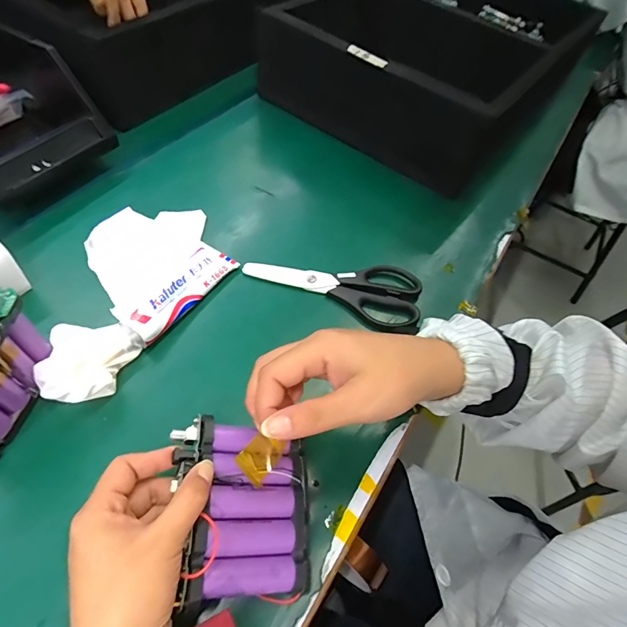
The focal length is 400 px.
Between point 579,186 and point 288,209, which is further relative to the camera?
point 579,186

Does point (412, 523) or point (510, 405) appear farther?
point (412, 523)

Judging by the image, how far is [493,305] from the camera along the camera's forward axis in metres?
1.585

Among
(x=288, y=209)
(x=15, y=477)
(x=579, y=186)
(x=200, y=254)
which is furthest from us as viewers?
(x=579, y=186)

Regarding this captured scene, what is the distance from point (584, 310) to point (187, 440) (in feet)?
5.576

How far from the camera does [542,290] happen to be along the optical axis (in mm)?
1488

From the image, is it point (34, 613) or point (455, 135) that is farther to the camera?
point (455, 135)

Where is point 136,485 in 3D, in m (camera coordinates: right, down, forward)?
(-0.120, 0.116, 0.270)

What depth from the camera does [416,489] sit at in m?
0.511

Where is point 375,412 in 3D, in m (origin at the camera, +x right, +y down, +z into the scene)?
(0.035, 0.056, 0.228)

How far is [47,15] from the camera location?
1.537 feet

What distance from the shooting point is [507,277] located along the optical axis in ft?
4.958

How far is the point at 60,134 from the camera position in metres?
0.442

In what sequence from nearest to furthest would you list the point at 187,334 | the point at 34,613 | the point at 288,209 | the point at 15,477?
the point at 34,613 → the point at 15,477 → the point at 187,334 → the point at 288,209

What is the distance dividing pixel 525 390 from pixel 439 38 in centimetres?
65.4

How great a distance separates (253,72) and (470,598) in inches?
27.83

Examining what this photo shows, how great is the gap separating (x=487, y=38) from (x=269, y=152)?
405 millimetres

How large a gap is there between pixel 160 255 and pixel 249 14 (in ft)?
1.189

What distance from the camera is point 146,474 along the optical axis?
0.886 feet

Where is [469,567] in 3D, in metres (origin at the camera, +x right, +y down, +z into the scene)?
(0.164, 0.266, 0.418)

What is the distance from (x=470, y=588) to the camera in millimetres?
387

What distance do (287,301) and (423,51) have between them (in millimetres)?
595

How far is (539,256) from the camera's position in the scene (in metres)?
1.419
